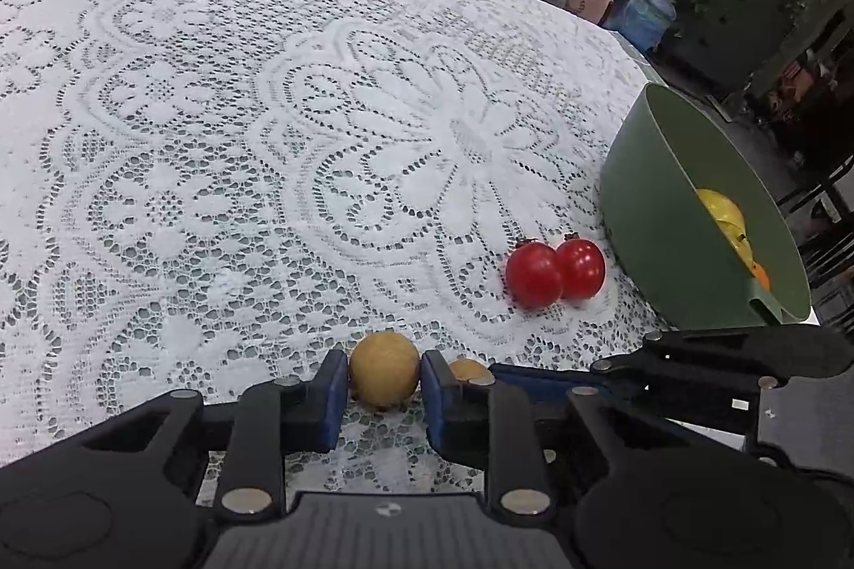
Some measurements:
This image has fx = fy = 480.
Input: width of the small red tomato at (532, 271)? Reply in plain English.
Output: Maybe 1.0in.
